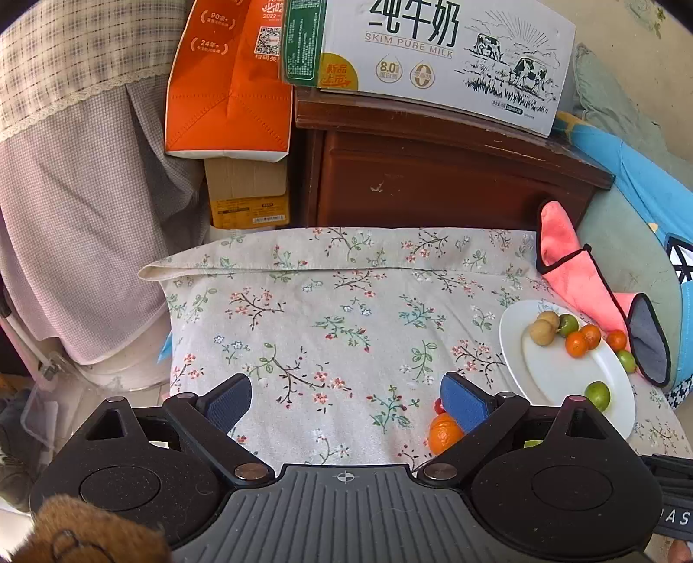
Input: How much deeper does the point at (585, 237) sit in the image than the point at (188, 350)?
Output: 0.19 m.
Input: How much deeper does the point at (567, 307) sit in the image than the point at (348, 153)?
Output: 0.07 m.
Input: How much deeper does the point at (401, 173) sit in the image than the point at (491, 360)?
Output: 0.06 m.
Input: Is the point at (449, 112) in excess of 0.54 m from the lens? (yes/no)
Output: No.
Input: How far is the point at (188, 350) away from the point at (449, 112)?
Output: 0.38 m.
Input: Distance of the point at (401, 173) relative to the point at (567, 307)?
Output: 0.30 m.
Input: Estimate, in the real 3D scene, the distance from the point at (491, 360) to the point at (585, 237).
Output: 0.36 m.
